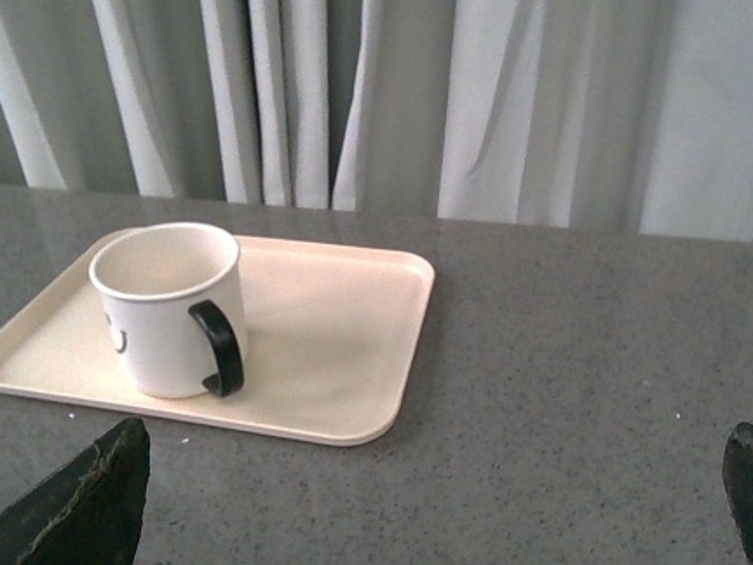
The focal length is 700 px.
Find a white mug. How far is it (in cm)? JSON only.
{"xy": [164, 278], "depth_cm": 49.5}
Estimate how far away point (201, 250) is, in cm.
49.0
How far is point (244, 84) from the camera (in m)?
0.66
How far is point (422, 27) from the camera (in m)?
0.60
